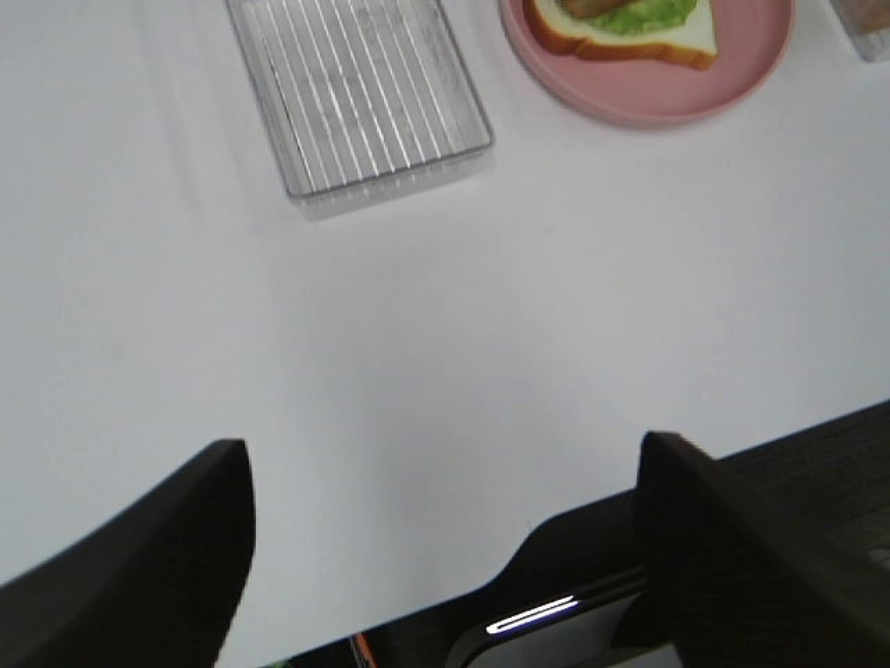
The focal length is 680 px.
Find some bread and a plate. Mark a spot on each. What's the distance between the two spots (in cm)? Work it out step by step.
Bread: at (690, 42), depth ≈ 47.9 cm
Plate: at (641, 93), depth ≈ 48.8 cm
Gap in the image plane ≈ 4.5 cm
Depth gap = 48.8 − 47.9 = 0.9 cm
Straight-line distance = √(gap in the image plane² + depth gap²) = √(4.5² + 0.9²) = 4.6 cm
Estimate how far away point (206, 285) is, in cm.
43.5
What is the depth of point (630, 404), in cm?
43.6
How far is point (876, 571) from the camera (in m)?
0.076
